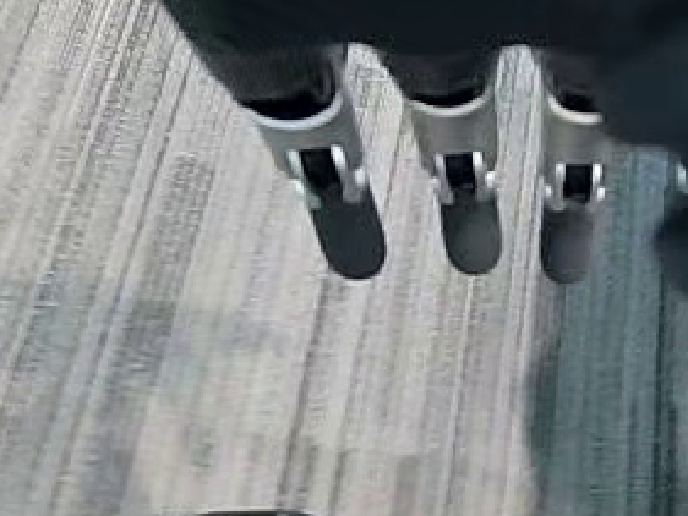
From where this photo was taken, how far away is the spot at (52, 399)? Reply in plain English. In this image, the depth of the spot at (52, 399) is roughly 561mm.
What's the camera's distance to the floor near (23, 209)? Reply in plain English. The distance from the camera to the floor near (23, 209) is 608mm.
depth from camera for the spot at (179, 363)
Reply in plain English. In this image, the depth of the spot at (179, 363) is roughly 575mm.
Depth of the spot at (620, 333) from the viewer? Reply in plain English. The estimated depth of the spot at (620, 333) from the camera is 609mm.
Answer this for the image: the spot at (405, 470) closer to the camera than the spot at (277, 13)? No.
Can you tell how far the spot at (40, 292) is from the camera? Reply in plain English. Judging by eye, the spot at (40, 292) is 587mm from the camera.
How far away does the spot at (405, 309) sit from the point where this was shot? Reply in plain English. Seen from the camera, the spot at (405, 309) lies at a depth of 603mm.
